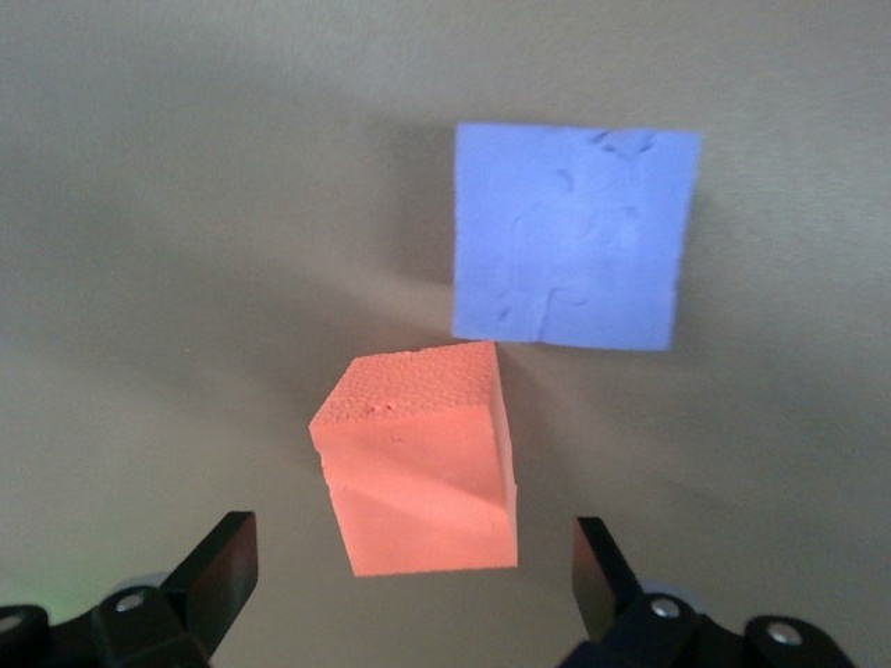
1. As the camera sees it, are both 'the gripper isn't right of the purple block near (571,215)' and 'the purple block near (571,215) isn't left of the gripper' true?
yes
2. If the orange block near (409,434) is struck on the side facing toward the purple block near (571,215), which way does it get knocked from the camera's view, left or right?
left
